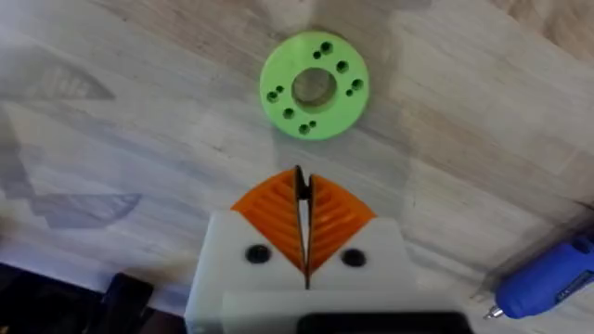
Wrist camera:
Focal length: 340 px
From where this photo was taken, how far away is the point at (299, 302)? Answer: Somewhere near 0.114 m.
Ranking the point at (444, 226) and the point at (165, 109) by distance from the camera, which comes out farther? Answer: The point at (444, 226) lies farther out.
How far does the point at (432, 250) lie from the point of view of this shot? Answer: Depth: 0.379 m.
